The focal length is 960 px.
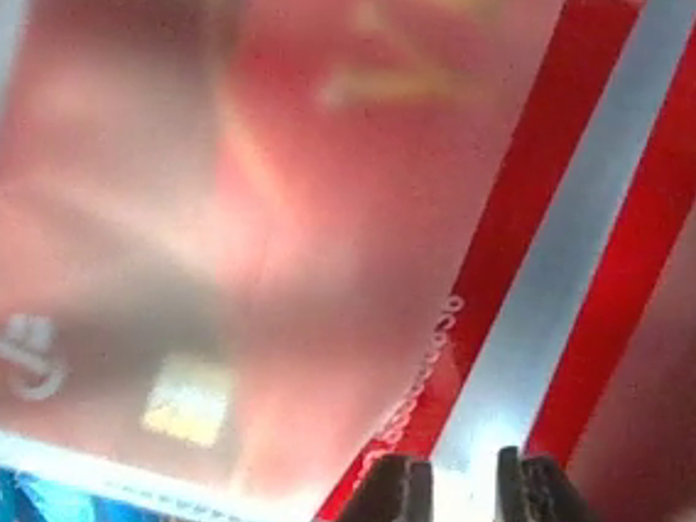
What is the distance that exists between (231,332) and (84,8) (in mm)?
36

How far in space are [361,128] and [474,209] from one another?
1.4cm

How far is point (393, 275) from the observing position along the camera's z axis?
98 mm

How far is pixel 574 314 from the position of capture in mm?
95

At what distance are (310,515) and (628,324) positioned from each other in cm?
4.5

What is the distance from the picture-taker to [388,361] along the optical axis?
0.338ft

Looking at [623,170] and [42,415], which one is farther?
[42,415]

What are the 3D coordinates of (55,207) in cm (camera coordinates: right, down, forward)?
(-2.9, -0.6, 9.9)

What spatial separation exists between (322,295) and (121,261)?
0.82 inches

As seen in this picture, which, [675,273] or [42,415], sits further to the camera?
[42,415]

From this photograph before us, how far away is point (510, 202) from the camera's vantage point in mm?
94

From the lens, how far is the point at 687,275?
85 millimetres

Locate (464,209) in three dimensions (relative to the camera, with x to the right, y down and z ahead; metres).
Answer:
(0.012, -0.005, 0.095)

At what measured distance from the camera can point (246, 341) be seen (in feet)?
0.339

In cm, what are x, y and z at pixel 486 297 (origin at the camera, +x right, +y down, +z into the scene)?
(1.4, 0.4, 9.9)

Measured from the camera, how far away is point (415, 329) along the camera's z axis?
101 millimetres

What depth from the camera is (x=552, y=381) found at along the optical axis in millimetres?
98

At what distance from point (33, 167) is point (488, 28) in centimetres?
4.7

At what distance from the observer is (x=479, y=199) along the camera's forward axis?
0.094 m

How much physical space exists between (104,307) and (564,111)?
52 mm
